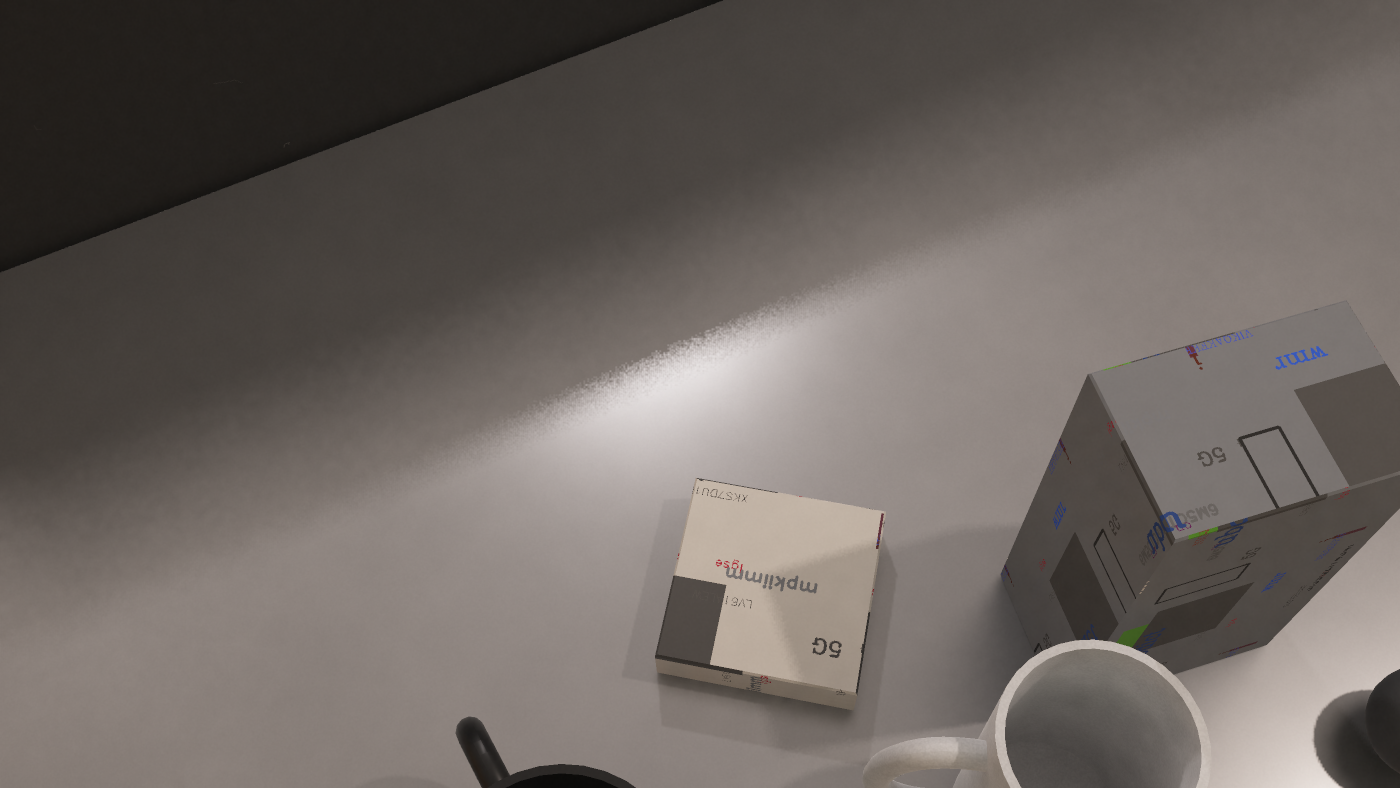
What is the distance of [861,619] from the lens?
567 mm

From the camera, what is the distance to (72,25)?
59.2 cm

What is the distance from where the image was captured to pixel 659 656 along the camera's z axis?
0.561 meters

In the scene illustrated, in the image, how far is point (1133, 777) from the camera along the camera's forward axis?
0.519 meters

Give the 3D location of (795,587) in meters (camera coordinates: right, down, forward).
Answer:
(0.038, 0.076, 0.573)

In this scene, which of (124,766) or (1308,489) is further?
(124,766)

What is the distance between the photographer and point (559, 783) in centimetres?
47.3

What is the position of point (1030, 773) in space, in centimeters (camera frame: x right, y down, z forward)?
(12.5, 14.4, 55.3)

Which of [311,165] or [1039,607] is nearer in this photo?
[1039,607]

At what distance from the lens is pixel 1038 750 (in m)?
0.558

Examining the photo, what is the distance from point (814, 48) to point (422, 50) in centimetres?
19.5

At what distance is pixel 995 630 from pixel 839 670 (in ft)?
0.237

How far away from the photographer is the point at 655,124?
0.713 meters

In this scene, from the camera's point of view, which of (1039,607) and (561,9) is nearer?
(1039,607)

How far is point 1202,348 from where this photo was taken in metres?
0.454

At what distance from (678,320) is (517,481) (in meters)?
0.105

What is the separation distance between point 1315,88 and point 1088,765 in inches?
14.49
